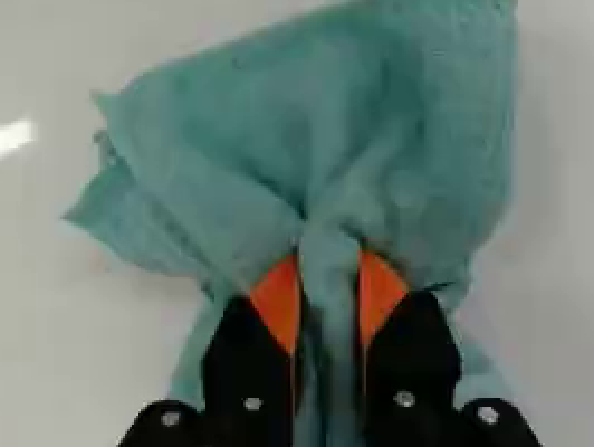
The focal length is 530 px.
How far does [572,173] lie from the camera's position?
0.20m

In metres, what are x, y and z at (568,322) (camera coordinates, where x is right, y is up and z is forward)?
(0.104, -0.038, 0.202)

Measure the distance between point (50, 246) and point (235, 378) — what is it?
0.14m

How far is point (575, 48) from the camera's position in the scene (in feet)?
0.65

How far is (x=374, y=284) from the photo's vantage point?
0.449 feet

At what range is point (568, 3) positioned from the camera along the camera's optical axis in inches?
7.85

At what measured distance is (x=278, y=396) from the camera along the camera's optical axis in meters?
0.12

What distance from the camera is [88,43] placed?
0.23 m

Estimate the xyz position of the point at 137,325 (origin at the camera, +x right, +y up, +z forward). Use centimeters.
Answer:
(-6.6, -4.1, 22.7)

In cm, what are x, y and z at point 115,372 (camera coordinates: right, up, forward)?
(-7.5, -6.1, 22.8)

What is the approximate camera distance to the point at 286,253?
0.15 m

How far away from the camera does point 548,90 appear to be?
20.1cm

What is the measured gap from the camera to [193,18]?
0.22 meters

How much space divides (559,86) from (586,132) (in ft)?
0.07
